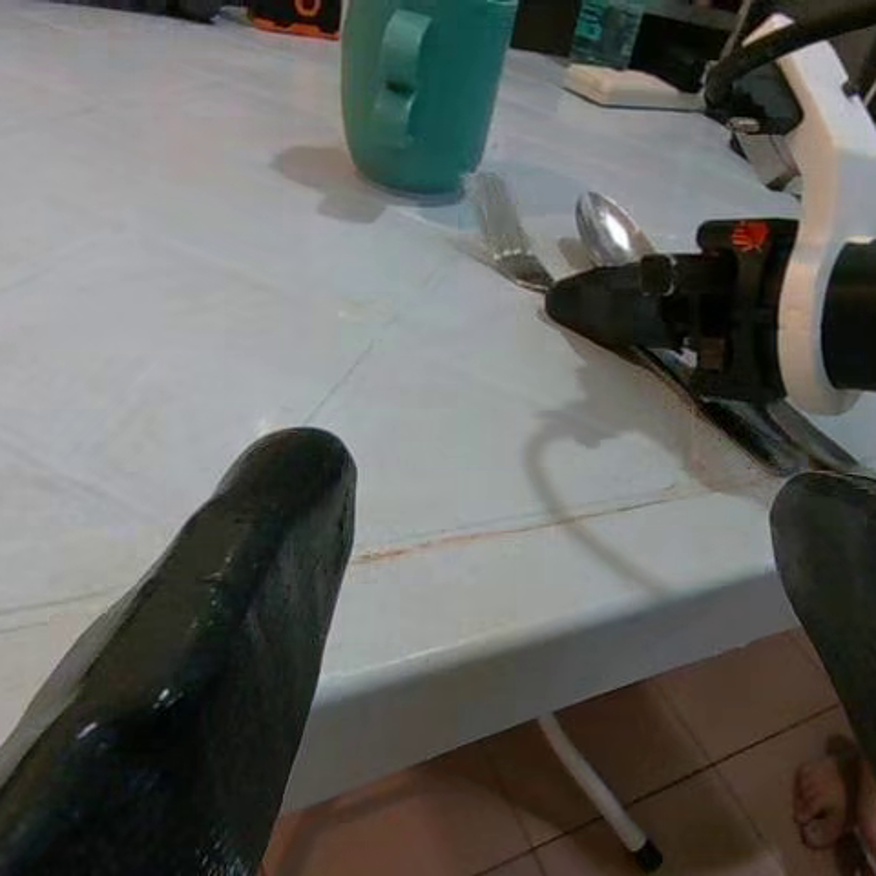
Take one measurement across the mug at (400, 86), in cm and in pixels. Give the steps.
Actual span: about 7.2 cm
Edge pixels: (341, 76), (493, 103)
Span in pixels = sqrt((493 - 341)^2 + (103 - 76)^2) = 154 px
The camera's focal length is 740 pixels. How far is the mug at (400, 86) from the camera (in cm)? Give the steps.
Distance = focal length * actual span / span in pixels = 740 * 7.2 / 154 = 34.6 cm
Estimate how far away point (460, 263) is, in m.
0.319
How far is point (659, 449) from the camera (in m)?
0.236
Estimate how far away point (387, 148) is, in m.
0.346
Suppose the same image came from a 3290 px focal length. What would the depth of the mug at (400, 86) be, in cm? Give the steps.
Distance = focal length * actual span / span in pixels = 3290 * 7.2 / 154 = 153.8 cm
